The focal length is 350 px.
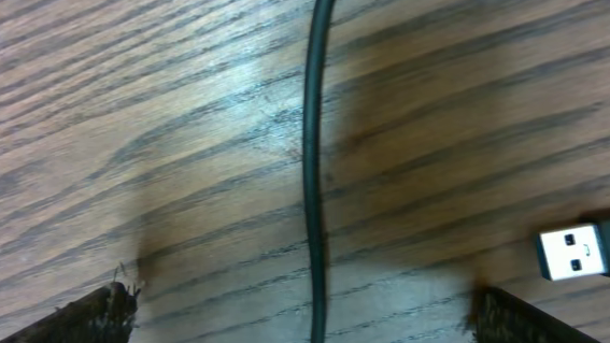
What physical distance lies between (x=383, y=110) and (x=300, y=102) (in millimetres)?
20

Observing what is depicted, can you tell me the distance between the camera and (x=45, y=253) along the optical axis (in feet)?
0.350

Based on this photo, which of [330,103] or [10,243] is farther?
[10,243]

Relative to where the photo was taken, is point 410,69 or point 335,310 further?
point 335,310

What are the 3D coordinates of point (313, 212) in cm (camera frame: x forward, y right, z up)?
(9.4, 0.2, -1.1)

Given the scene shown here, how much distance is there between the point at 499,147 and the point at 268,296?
0.246 ft

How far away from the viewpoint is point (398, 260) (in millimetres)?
96

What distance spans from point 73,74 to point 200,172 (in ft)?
0.133

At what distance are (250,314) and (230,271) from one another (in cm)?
1.6

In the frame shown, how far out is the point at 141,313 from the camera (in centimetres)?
10.9

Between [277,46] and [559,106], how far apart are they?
6.8 centimetres

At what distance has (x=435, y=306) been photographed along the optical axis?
99 mm

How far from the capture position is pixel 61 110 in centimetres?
9.3

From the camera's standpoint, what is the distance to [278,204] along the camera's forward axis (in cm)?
9.5

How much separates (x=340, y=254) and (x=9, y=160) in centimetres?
9.7

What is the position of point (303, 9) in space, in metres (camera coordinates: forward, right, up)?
(0.081, 0.000, 0.037)

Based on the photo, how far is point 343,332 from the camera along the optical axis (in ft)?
0.342

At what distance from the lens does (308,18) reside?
0.266 feet

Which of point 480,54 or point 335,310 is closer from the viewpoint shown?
point 480,54

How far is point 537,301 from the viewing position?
0.095m

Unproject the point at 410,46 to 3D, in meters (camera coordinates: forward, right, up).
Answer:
(0.081, 0.024, 0.029)
